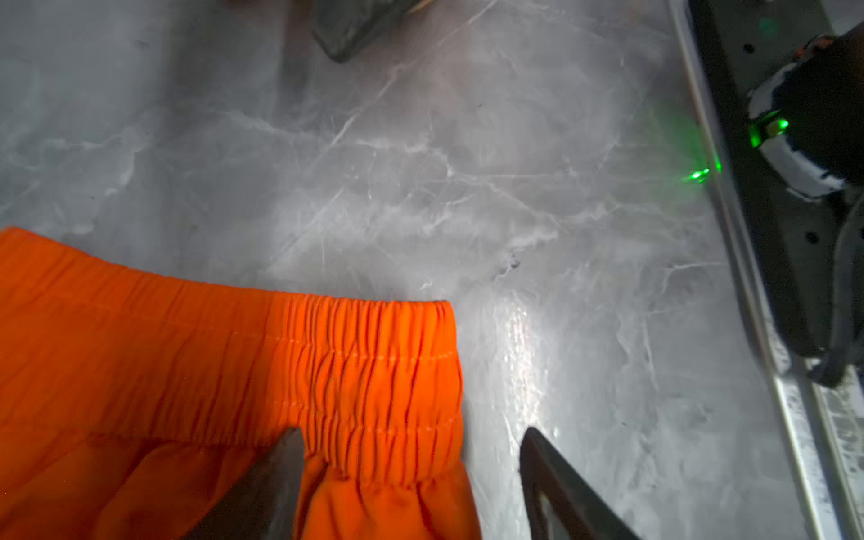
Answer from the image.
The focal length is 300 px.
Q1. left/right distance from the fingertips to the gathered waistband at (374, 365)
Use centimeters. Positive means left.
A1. 1.3

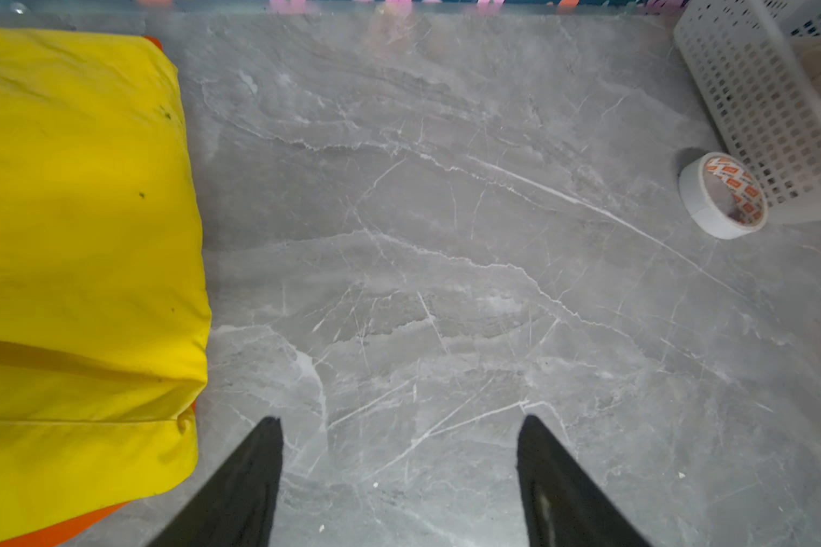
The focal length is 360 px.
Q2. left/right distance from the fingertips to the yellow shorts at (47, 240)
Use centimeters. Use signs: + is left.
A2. 19.3

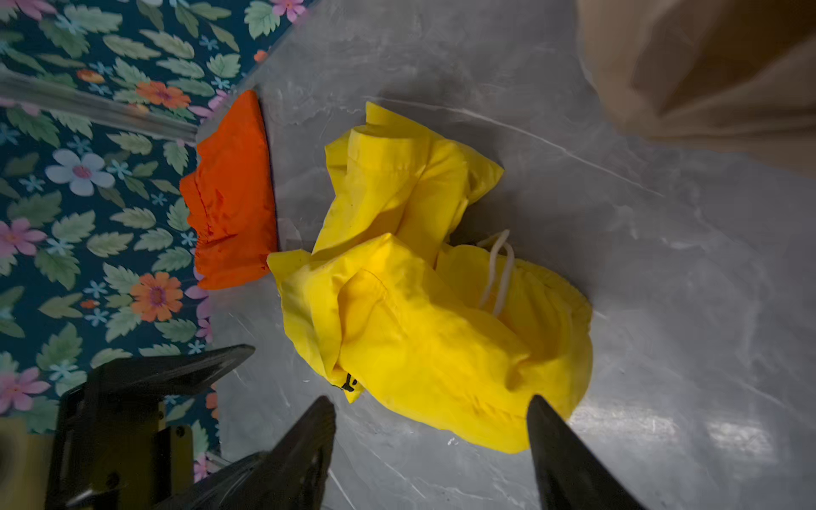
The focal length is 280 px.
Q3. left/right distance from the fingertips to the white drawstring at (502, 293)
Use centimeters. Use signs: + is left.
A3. -5.2

